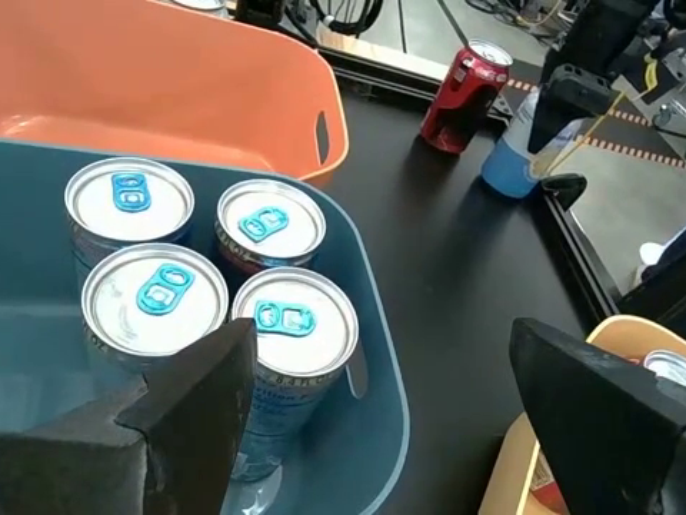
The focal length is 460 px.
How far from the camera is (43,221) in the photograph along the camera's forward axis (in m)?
0.253

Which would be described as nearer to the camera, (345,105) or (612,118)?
(345,105)

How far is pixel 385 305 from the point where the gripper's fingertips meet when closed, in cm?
28.8

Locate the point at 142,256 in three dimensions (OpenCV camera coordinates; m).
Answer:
(-0.078, 0.000, 0.179)

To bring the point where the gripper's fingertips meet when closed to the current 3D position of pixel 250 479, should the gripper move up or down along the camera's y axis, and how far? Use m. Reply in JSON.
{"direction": "down", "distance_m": 0.106}

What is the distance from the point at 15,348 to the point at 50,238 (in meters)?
0.072

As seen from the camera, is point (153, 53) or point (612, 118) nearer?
point (153, 53)

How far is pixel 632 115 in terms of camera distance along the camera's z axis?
3.272m

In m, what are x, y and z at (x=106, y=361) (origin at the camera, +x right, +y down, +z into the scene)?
(-0.084, 0.037, 0.162)

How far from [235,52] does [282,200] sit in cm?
22.7

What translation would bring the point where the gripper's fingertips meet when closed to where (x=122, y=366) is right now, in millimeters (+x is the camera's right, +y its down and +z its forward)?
(-87, 20, 52)

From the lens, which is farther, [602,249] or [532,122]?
[602,249]

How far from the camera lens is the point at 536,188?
579 mm

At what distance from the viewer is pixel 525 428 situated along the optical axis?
0.301 metres

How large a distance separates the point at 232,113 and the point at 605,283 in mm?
420

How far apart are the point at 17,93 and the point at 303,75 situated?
236 mm

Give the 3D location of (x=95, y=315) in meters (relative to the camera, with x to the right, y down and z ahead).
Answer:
(-0.087, 0.020, 0.160)

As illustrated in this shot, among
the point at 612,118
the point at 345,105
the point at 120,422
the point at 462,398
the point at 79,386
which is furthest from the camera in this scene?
the point at 612,118

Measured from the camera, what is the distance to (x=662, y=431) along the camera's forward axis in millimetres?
62

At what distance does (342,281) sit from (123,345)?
0.415 ft

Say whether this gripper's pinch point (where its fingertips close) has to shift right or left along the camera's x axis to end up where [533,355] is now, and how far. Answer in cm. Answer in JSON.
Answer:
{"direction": "right", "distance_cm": 2.9}

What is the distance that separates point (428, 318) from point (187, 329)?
0.267 metres

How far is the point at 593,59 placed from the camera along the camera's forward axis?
1.459 ft

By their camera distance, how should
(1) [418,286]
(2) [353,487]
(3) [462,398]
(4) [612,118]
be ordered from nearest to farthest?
(2) [353,487], (3) [462,398], (1) [418,286], (4) [612,118]

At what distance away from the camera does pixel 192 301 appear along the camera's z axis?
0.578 feet

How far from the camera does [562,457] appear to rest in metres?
0.085

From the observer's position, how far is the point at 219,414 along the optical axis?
8.2 centimetres
